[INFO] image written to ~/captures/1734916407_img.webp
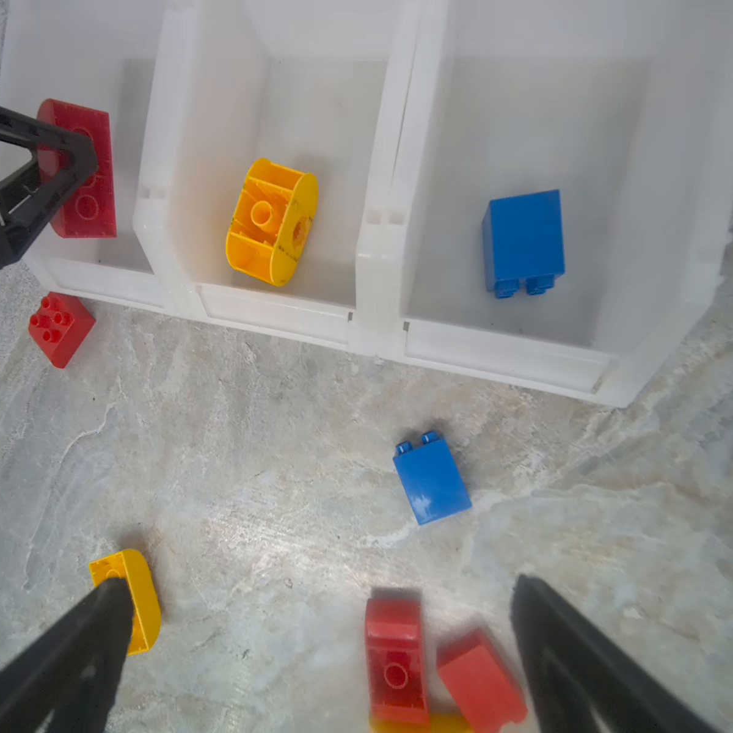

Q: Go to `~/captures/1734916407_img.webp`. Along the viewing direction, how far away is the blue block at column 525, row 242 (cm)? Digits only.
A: 20.0
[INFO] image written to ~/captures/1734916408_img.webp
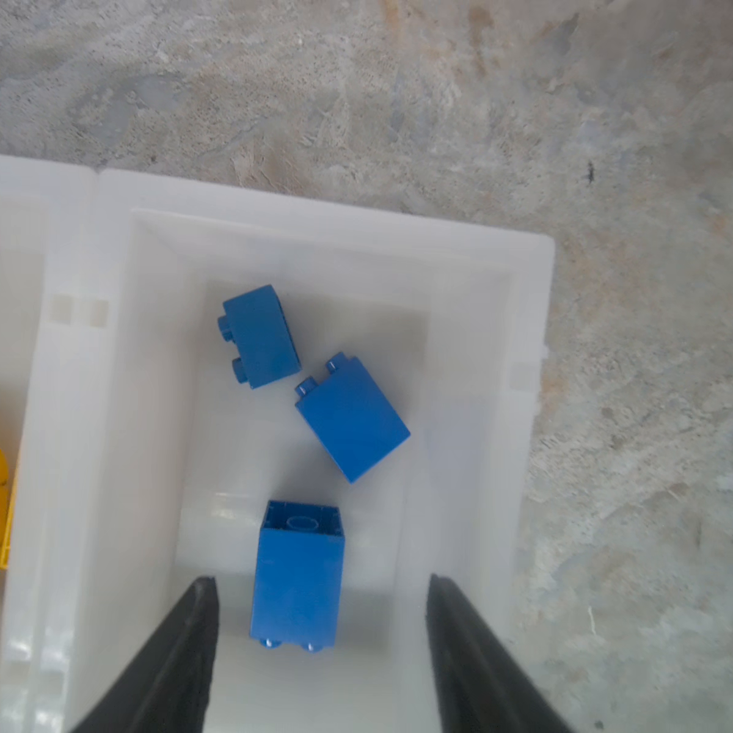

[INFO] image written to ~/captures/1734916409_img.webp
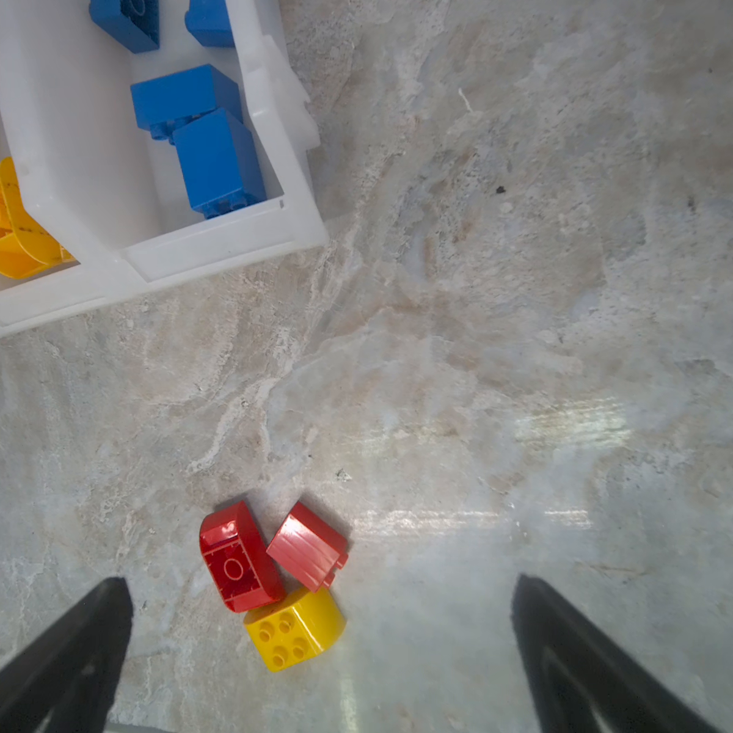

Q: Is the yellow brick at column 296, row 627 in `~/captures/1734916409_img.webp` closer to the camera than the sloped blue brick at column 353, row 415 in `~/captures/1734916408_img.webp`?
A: No.
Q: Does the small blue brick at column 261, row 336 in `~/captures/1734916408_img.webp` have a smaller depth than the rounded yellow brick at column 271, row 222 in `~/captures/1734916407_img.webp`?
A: Yes.
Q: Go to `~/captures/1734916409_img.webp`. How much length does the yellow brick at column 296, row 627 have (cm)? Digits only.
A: 5.6
